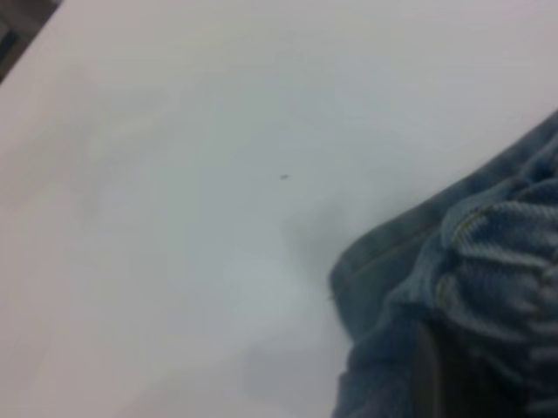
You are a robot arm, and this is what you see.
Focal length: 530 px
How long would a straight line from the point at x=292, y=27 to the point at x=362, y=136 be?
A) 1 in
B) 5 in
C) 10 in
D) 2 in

B

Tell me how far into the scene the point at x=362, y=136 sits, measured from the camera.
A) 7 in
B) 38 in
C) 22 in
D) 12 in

D

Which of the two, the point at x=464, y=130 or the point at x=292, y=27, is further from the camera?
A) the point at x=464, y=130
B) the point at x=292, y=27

B

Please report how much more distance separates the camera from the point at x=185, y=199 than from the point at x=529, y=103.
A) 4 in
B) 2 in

A

